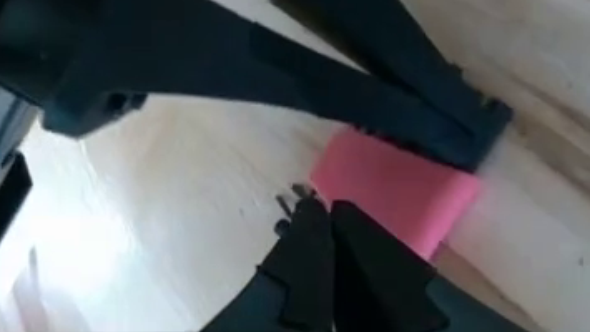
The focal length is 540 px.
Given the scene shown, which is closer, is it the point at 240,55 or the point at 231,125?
the point at 240,55

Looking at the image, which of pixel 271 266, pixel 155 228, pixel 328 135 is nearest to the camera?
pixel 271 266

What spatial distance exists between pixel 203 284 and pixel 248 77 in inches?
3.17

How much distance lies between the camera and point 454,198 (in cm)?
11.4

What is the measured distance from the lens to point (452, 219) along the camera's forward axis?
116 millimetres

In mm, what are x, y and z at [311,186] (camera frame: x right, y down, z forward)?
(4, 5, 140)

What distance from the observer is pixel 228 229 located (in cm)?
15.9

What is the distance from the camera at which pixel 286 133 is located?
148mm

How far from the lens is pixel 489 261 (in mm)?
114

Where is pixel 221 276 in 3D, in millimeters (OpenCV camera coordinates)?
(-21, 32, 160)

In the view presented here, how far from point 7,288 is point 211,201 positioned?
0.438ft

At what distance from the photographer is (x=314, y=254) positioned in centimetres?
8.0

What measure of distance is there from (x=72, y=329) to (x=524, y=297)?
16.5cm

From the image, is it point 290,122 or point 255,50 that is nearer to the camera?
point 255,50

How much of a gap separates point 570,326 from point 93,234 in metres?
0.160

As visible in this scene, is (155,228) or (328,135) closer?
(328,135)

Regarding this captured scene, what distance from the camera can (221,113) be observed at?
16.4cm

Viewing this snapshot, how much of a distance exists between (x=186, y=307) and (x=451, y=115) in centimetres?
10.1

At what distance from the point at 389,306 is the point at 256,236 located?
0.086m

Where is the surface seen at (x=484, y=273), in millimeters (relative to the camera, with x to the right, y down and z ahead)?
(39, 22, 114)

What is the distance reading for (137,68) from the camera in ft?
0.325

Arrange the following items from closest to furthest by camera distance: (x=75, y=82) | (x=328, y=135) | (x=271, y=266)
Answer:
(x=271, y=266) → (x=75, y=82) → (x=328, y=135)

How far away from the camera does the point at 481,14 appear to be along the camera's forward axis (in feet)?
0.385
